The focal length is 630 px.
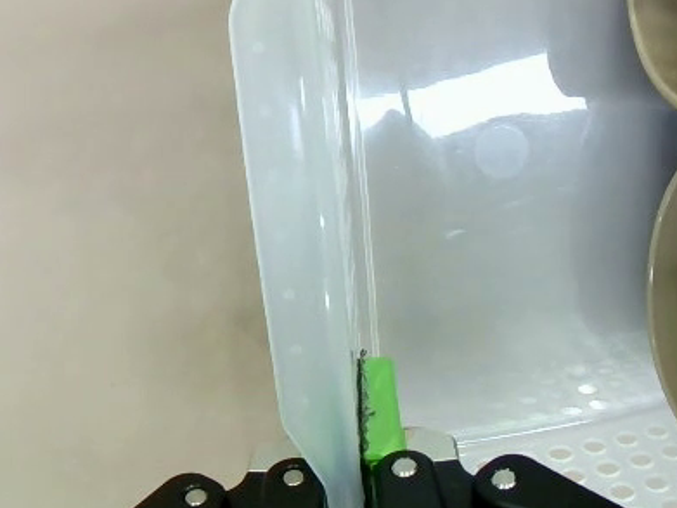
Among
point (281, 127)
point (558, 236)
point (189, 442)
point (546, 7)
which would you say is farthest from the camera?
point (189, 442)

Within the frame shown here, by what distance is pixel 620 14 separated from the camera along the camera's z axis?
15.9cm

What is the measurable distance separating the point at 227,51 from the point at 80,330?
102mm

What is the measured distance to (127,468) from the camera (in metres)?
0.213

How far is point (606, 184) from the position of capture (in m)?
0.176

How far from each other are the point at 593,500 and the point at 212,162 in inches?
5.23

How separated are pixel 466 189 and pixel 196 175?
78mm

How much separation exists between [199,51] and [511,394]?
145 mm

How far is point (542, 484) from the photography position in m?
0.097

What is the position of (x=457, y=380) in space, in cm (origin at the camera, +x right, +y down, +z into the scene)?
(3.8, 4.1, 19.7)

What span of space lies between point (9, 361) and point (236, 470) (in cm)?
8.9

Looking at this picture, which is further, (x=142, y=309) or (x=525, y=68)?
(x=142, y=309)

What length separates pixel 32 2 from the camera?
159 mm

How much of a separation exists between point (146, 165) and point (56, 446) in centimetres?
11.5

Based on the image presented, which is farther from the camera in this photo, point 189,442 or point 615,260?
point 189,442

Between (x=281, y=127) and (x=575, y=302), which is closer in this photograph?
(x=281, y=127)

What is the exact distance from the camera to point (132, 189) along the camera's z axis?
17.8 cm

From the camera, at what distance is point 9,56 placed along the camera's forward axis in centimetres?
16.4

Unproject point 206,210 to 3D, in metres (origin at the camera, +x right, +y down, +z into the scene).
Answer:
(-0.039, -0.012, 0.181)

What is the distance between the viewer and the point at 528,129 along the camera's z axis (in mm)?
171

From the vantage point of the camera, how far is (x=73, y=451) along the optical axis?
211mm

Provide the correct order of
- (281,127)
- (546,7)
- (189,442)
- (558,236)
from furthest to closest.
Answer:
(189,442) > (558,236) > (546,7) > (281,127)

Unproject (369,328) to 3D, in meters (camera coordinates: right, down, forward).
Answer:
(0.009, 0.023, 0.190)
